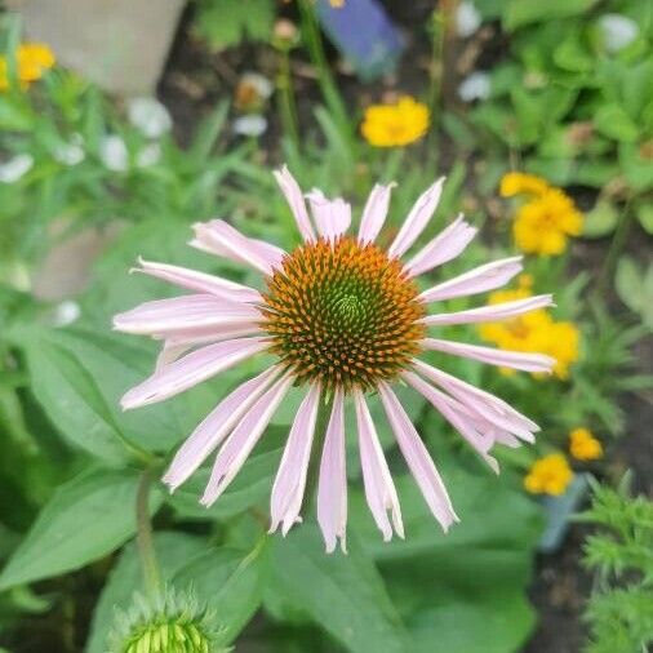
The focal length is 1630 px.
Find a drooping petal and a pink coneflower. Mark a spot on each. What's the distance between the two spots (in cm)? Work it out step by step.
Drooping petal: pixel (333, 480), depth ≈ 33.4 cm
Pink coneflower: pixel (331, 354), depth ≈ 33.9 cm
Difference in the image plane ≈ 2.6 cm
Depth difference = 33.9 - 33.4 = 0.5 cm
Total distance = √(difference in the image plane² + depth difference²) = √(2.6² + 0.5²) = 2.6 cm
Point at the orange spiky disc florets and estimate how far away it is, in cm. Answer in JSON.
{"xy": [343, 314], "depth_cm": 34.7}
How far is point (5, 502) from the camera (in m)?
0.47
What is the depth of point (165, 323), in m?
0.32
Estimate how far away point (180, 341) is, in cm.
32.5
